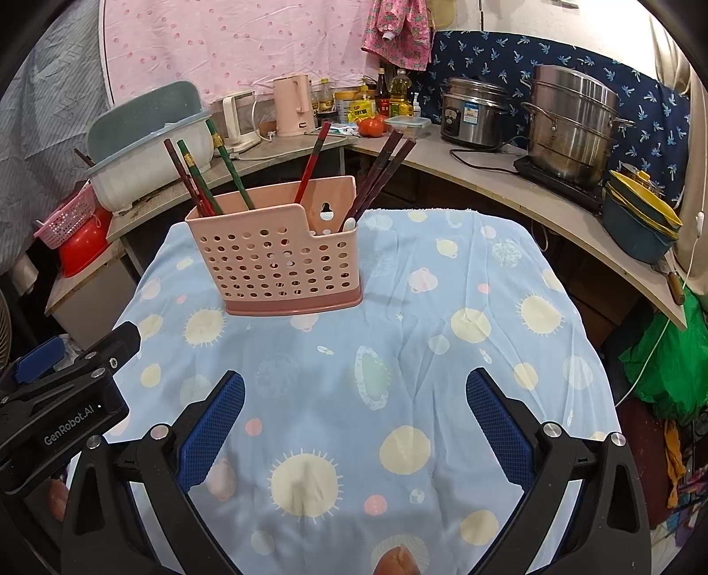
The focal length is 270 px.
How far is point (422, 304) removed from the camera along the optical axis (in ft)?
1.108

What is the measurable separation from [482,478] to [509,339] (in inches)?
6.52

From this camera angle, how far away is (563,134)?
45.1 cm

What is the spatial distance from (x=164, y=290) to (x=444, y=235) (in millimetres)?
476

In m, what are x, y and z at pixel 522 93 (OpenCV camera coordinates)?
(0.658, -0.808, 0.705)

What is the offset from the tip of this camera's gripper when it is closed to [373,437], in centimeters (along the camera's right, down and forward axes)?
(1.5, 9.2, 10.0)

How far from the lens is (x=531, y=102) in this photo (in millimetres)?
504

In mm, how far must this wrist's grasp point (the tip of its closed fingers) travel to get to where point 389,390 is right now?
148

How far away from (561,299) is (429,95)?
4.185ft

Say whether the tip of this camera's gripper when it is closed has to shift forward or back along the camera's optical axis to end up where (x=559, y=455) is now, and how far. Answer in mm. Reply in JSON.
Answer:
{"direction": "back", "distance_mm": 82}

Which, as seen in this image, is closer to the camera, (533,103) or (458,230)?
(458,230)

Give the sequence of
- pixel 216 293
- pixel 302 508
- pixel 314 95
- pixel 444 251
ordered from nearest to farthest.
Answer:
1. pixel 302 508
2. pixel 216 293
3. pixel 444 251
4. pixel 314 95

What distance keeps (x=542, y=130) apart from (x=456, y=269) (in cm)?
54.8

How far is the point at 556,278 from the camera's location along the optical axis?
1.127 ft

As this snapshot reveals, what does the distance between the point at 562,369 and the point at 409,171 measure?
0.776 m

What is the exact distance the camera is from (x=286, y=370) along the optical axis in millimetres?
283

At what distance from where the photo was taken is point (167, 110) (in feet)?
1.890

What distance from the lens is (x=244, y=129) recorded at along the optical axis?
756 mm

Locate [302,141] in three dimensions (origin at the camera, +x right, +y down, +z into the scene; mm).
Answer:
(-175, -514, 790)

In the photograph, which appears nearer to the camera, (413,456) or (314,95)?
(413,456)

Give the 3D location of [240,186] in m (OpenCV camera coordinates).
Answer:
(-0.134, -0.129, 0.280)

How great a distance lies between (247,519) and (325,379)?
16.6 centimetres

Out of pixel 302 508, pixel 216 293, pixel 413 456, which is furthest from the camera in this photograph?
pixel 216 293

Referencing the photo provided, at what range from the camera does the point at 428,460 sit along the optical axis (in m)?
0.208

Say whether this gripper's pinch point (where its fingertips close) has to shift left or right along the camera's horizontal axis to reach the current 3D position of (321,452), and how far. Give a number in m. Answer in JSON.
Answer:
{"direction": "left", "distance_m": 0.032}

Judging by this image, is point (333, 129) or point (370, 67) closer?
point (333, 129)

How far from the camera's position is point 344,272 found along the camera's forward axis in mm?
312
